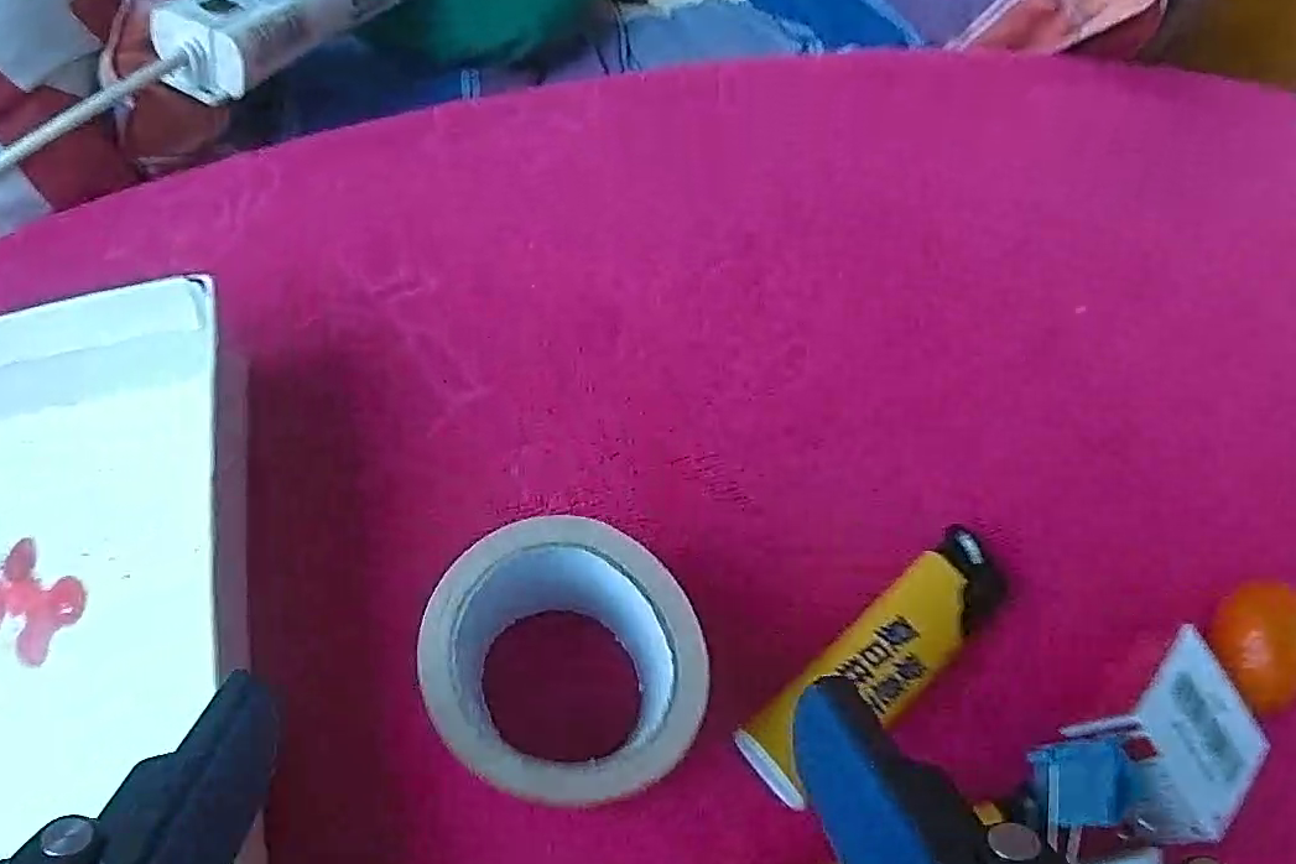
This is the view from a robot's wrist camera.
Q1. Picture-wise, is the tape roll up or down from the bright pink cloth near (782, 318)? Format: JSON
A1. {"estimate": "down"}

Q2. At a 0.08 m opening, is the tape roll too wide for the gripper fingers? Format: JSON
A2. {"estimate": false}

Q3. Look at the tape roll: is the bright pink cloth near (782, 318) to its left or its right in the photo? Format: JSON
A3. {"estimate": "right"}

